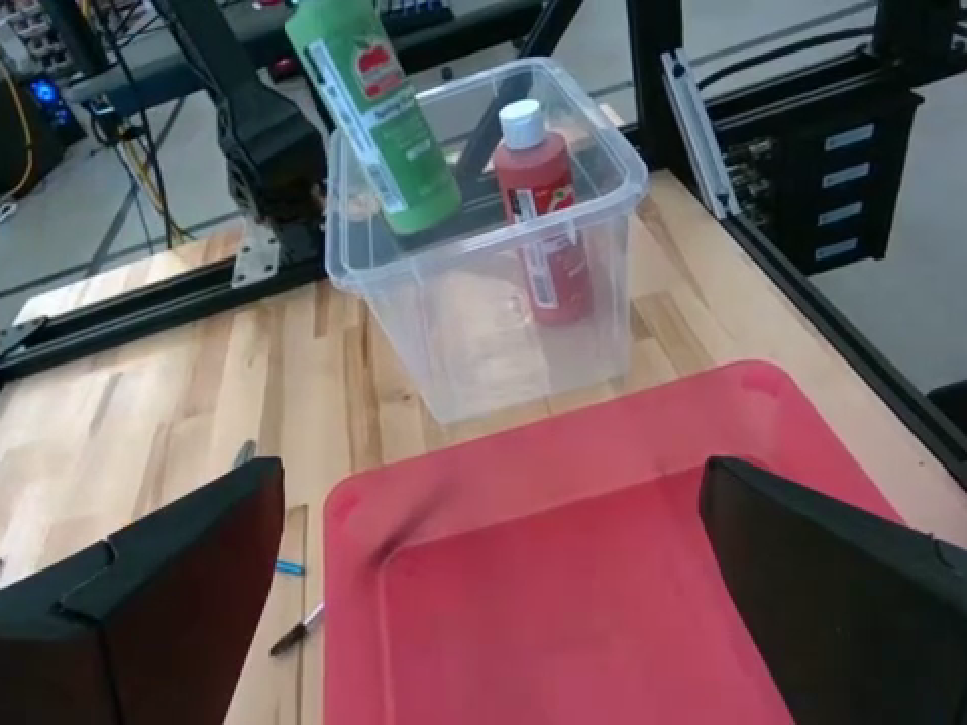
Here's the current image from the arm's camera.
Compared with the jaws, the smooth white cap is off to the right.
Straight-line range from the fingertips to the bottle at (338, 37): 31 cm.
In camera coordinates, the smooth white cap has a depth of 42 cm.
